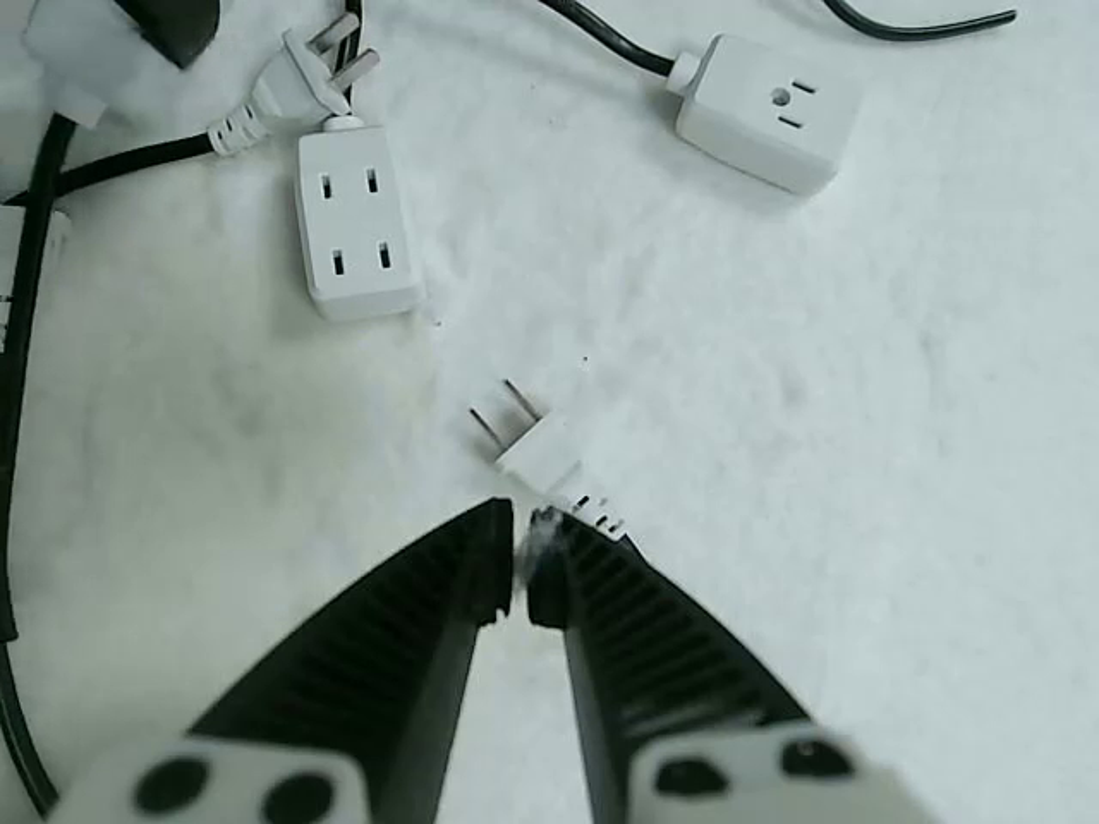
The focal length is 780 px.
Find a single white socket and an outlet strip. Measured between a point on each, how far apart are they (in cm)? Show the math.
Single white socket: pixel (773, 112), depth ~ 22.1 cm
Outlet strip: pixel (352, 224), depth ~ 20.5 cm
Gap in the image plane ~ 12.0 cm
Depth gap = 22.1 - 20.5 = 1.6 cm
Total distance = sqrt(gap in the image plane**2 + depth gap**2) = sqrt(12.0**2 + 1.6**2) = 12.1 cm
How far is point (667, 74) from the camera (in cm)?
23.4
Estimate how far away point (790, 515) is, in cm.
22.2
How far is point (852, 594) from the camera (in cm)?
22.0
